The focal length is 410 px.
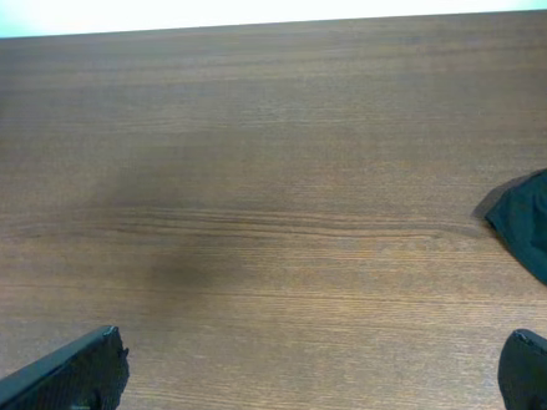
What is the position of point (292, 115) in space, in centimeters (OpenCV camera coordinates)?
(2.7, -12.5, 56.2)

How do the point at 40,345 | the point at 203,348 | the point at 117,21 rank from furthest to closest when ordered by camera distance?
the point at 117,21
the point at 40,345
the point at 203,348

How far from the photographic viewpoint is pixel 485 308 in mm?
373

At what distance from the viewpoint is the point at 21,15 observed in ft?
2.485

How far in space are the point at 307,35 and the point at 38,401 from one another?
676mm

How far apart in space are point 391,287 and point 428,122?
0.237m

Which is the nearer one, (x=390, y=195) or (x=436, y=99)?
(x=390, y=195)

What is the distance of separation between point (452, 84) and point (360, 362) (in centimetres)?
40.0

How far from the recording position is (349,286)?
1.349 ft

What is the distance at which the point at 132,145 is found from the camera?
0.582 metres

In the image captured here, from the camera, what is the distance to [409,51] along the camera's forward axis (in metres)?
0.599

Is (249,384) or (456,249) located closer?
(249,384)

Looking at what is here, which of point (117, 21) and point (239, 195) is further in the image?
point (117, 21)

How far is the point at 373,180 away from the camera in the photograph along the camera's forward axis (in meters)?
0.479

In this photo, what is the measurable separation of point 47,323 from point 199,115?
0.321m

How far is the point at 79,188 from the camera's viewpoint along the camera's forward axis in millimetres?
552

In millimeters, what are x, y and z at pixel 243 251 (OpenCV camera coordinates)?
(-32, 51, 456)

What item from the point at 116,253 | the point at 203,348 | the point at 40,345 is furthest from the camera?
the point at 116,253

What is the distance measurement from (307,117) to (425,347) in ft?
1.085

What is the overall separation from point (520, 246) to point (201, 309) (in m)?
0.335

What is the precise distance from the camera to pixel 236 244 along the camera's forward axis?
0.462 m

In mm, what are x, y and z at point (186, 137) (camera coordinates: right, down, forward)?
(-119, -93, 573)

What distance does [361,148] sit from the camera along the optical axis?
0.508m
